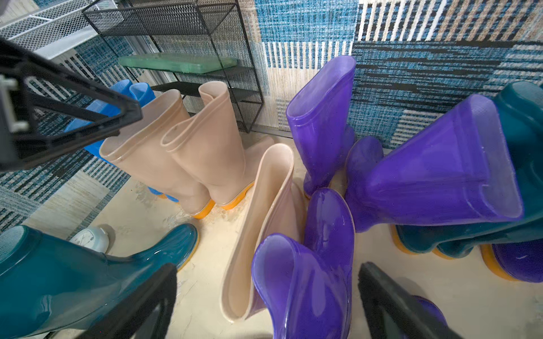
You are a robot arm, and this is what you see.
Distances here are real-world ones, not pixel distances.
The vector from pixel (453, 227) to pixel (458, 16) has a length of 12.8 inches.
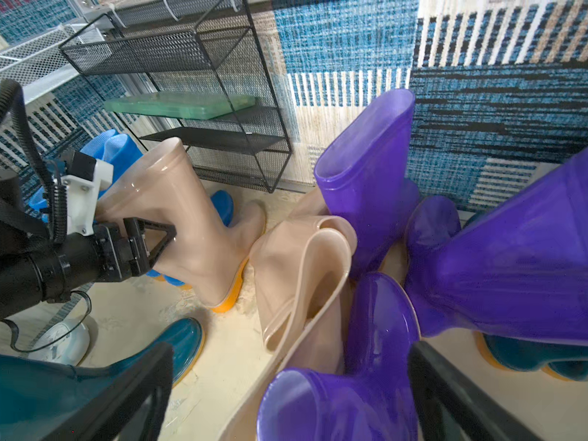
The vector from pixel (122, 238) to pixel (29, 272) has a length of 3.2 inches.
